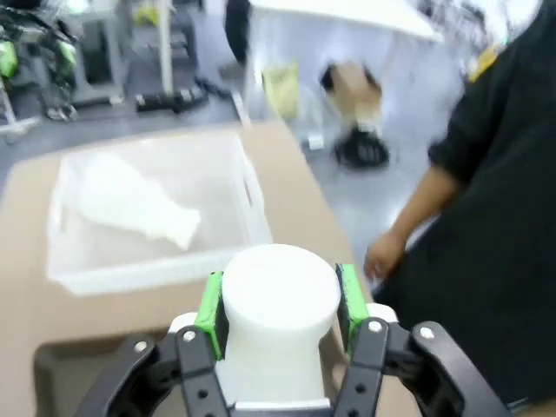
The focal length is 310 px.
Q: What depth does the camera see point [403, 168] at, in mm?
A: Maybe 1999 millimetres.
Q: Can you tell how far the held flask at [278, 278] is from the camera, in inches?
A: It's roughly 5 inches from the lens.
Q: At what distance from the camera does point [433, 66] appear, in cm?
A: Roughly 337 centimetres.
